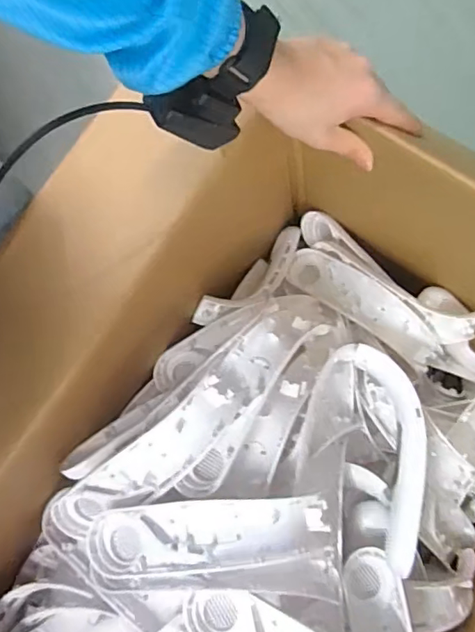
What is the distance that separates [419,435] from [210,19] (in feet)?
1.220

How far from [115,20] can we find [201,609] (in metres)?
0.429

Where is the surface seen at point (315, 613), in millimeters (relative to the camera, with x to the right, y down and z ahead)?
(68, 260, 473)

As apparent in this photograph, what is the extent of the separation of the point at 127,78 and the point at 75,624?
47.4cm

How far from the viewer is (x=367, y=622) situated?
0.490 m

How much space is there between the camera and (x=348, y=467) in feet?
1.638

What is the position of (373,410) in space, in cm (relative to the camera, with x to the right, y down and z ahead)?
(13.9, 9.7, 54.8)

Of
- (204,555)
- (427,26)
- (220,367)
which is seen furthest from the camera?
(427,26)

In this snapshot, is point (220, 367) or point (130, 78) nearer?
point (130, 78)

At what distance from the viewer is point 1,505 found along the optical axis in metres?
0.481

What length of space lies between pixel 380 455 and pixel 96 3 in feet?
1.542

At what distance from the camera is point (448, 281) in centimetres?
59.6

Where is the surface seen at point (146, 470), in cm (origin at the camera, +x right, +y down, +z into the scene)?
(-7.7, 13.0, 45.1)

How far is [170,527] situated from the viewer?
436 mm

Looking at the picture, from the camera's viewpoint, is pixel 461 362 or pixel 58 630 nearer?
pixel 58 630

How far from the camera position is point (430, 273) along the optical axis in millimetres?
605

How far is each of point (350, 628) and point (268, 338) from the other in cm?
27.6

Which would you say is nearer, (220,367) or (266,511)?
(266,511)

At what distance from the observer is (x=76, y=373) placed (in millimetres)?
413

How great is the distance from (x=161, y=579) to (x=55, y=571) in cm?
13.4

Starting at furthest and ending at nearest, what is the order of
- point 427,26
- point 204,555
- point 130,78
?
point 427,26 > point 204,555 > point 130,78

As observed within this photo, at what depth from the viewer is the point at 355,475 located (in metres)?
0.493

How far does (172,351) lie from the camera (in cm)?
55.9
